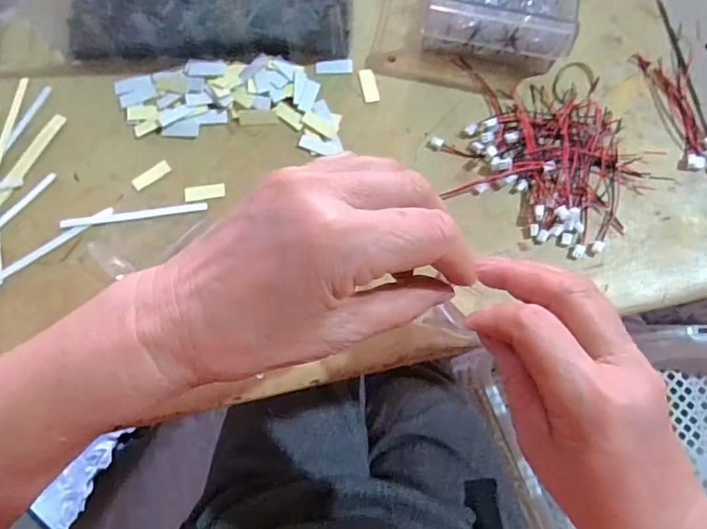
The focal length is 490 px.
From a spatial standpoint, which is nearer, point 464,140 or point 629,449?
point 629,449

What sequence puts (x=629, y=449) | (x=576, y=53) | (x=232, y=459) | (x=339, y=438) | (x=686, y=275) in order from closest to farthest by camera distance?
(x=629, y=449)
(x=686, y=275)
(x=576, y=53)
(x=232, y=459)
(x=339, y=438)

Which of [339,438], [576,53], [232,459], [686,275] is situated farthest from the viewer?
[339,438]

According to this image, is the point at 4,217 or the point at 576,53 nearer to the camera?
the point at 4,217

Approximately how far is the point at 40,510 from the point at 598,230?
1023 mm

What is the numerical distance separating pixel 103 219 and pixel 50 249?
0.040 meters

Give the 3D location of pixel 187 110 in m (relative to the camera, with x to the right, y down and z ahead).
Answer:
(-0.121, -0.112, 0.359)

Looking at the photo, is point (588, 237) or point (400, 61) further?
point (400, 61)

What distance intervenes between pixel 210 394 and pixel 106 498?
85.7 cm

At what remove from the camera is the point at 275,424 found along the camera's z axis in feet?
1.589

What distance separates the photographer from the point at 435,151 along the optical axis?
35.8cm

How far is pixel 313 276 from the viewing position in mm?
161

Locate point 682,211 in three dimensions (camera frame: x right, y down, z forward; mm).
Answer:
(233, -38, 350)

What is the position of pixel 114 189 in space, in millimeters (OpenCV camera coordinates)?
(-169, -53, 349)

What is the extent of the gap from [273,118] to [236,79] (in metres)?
0.039

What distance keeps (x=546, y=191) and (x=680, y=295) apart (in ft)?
0.370

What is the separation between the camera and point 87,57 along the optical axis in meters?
0.367

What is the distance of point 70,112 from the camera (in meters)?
0.360

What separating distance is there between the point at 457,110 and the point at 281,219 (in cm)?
25.1

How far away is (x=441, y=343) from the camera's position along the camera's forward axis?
324mm

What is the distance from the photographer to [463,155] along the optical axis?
35.9 cm

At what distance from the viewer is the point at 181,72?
1.196 ft

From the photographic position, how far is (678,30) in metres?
0.383
